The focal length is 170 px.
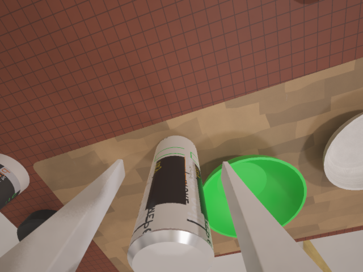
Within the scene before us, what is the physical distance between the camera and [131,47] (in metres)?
0.17

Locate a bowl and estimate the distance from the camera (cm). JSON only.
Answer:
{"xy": [264, 183], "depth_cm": 23.8}

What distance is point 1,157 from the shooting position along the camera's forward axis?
21.8 centimetres

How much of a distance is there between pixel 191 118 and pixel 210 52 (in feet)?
0.24

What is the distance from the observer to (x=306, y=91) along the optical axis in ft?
0.62

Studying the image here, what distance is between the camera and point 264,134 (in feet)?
0.69

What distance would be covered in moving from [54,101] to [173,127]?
140 millimetres

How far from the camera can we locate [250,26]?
0.541ft

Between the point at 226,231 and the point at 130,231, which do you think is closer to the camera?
the point at 226,231

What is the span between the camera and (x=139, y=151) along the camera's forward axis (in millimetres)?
221

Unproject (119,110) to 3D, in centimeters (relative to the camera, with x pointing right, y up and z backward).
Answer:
(-7.4, 3.0, -19.9)

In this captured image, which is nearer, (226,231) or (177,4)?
(177,4)

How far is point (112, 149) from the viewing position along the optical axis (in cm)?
22.0

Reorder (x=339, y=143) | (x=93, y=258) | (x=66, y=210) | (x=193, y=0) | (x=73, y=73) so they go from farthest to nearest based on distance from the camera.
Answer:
1. (x=93, y=258)
2. (x=339, y=143)
3. (x=73, y=73)
4. (x=193, y=0)
5. (x=66, y=210)

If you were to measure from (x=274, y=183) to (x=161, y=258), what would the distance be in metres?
0.19

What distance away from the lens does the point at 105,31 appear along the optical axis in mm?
166

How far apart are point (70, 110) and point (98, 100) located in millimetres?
37

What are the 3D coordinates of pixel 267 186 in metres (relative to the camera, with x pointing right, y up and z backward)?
(0.120, -0.070, -0.238)

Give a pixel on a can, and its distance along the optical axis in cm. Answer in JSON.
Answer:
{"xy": [172, 214], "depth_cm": 10.2}
